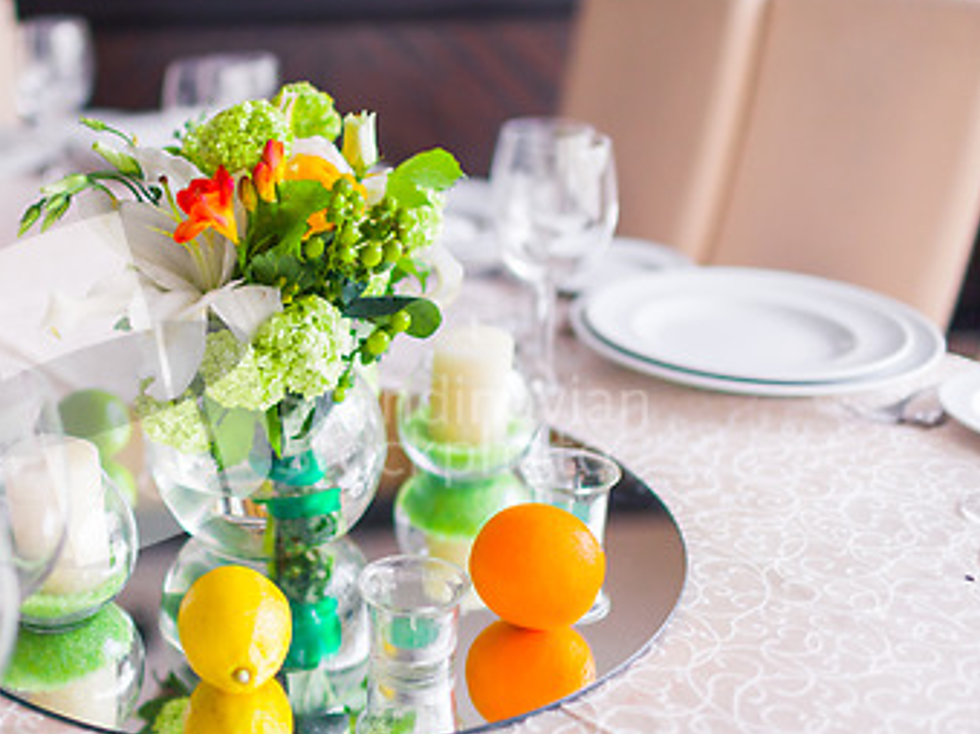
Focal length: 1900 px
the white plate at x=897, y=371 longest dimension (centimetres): 25.4
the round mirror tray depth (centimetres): 99.5
